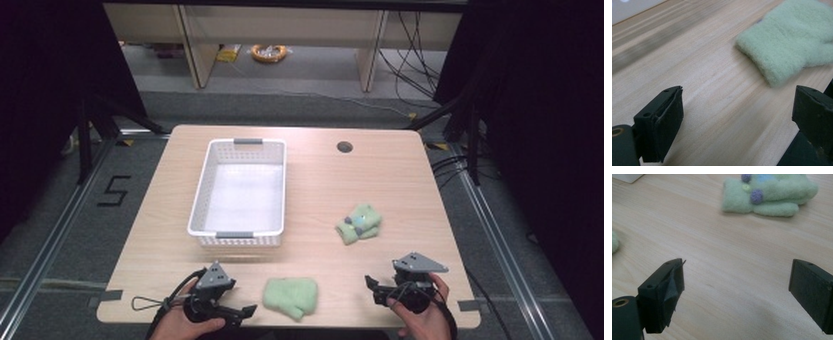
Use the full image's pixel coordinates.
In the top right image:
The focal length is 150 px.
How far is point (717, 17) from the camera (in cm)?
15.3
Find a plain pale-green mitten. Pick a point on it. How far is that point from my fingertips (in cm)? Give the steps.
Where the fingertips would meet: pixel (740, 91), depth ≈ 11.2 cm
Plain pale-green mitten: pixel (790, 38), depth ≈ 14.8 cm
Forward = object depth - fingertip depth = 14.8 - 11.2 = 3.6 cm
Right of the fingertips ≈ 5.3 cm
Down from the fingertips ≈ -5.1 cm
Total distance = √(forward² + right² + down²) = √(3.6² + 5.3² + (-5.1)²) = 8.2 cm
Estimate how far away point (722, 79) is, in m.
0.121
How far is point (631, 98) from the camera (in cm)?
10.0
